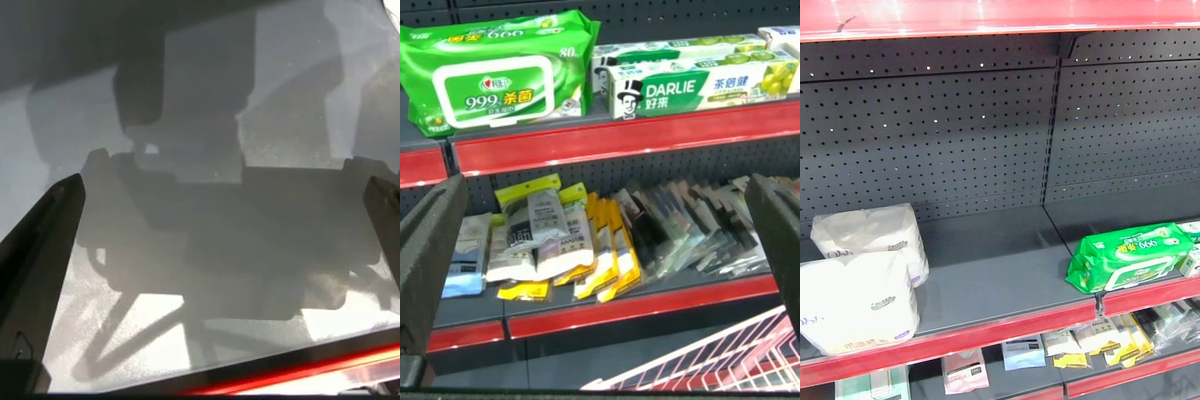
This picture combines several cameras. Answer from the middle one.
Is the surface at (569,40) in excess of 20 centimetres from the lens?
yep

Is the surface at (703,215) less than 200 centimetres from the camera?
yep

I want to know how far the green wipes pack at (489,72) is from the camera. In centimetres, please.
Depth: 36.8 centimetres.

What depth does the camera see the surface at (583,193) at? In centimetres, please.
That's 85.7 centimetres.

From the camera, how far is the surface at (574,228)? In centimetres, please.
76.7 centimetres or so.

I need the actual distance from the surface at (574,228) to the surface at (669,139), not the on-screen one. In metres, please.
Approximately 0.336 metres.

